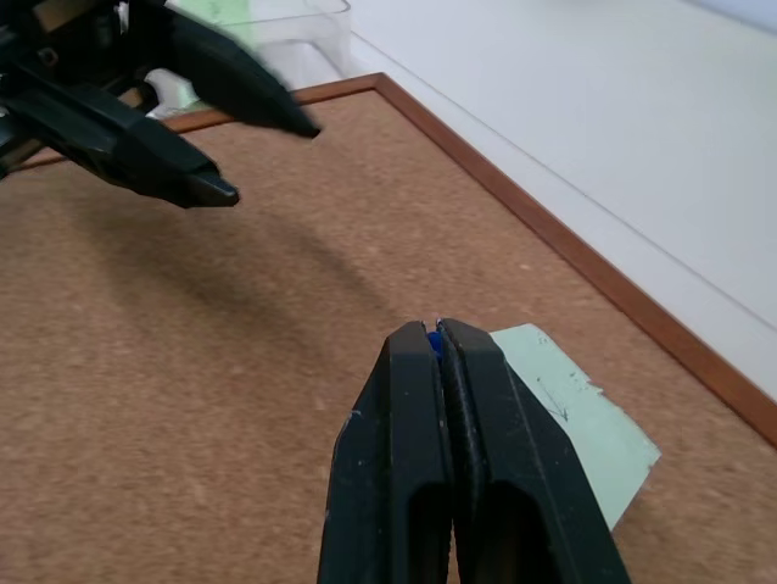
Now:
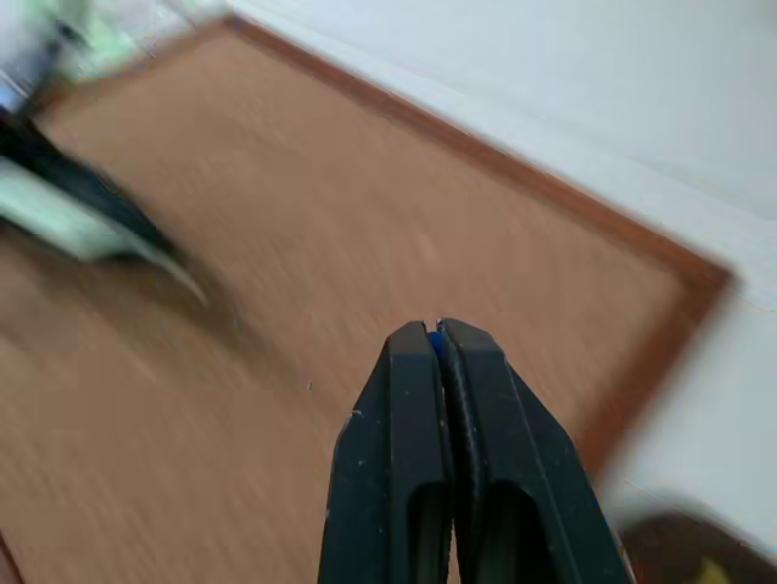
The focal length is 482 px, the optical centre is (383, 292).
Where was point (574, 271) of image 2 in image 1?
[745, 488]
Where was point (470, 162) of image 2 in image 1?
[619, 301]
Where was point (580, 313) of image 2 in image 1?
[756, 558]
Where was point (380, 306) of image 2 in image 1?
hidden
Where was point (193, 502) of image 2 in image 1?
out of view
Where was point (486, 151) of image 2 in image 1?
[639, 293]
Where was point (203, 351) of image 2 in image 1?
[260, 455]
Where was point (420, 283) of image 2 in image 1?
hidden
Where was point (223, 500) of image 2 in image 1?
out of view
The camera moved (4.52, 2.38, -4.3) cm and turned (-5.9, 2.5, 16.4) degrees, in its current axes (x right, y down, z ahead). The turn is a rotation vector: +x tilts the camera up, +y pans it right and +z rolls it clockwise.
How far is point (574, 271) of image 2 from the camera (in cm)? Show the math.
Match in image 1: (745, 488)
Lens distortion: small
Without the rotation = (745, 488) rotated by (5.9, -2.5, -16.4) degrees = (736, 328)
Shift in x = 736 - 574 = 162 px
Pixels from centre = 736 - 383 = 353 px
Depth = (focal length * move right - pixels from centre * move ahead) / shift = (482 * 4.52 - 353 * (-4.3)) / 162 = (2178.64 - (-1517.9)) / 162 = 3696.54 / 162 = 22.8 cm
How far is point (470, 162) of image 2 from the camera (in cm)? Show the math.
Match in image 1: (619, 301)
Lens distortion: small
Without the rotation = (619, 301) rotated by (5.9, -2.5, -16.4) degrees = (582, 189)
Shift in x = 582 - 470 = 112 px
Pixels from centre = 582 - 383 = 199 px
Depth = (focal length * move right - pixels from centre * move ahead) / shift = (482 * 4.52 - 199 * (-4.3)) / 112 = (2178.64 - (-855.7)) / 112 = 3034.34 / 112 = 27.1 cm
